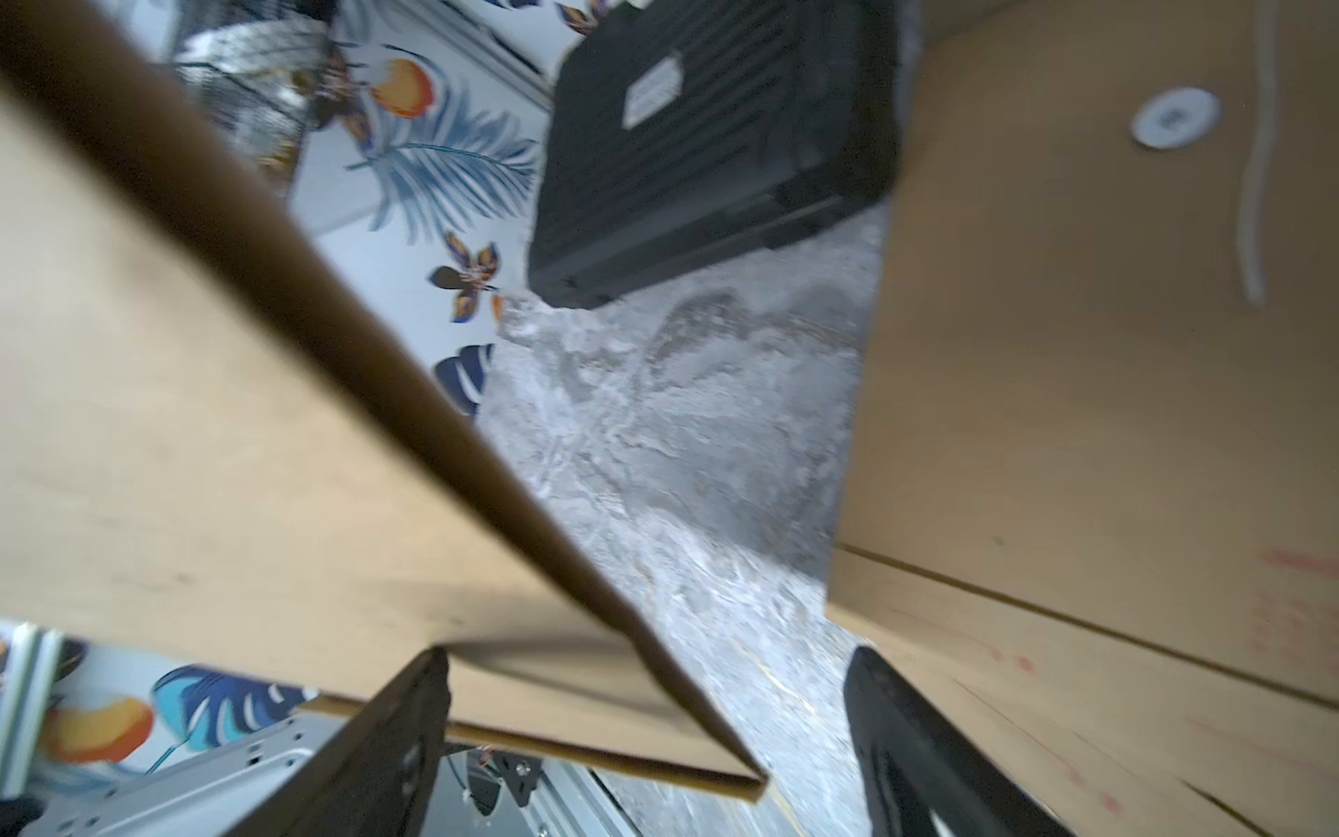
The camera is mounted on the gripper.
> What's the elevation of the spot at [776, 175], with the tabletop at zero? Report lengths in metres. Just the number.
0.071
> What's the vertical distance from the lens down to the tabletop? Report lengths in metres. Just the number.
0.293
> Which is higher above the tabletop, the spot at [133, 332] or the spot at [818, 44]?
spot at [133, 332]
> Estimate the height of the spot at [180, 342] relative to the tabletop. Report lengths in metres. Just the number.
0.296
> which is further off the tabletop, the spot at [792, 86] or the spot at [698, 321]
spot at [792, 86]
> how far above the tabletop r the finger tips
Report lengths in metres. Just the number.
0.219
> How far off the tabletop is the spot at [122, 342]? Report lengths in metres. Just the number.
0.300
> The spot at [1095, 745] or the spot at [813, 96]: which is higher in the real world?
spot at [813, 96]
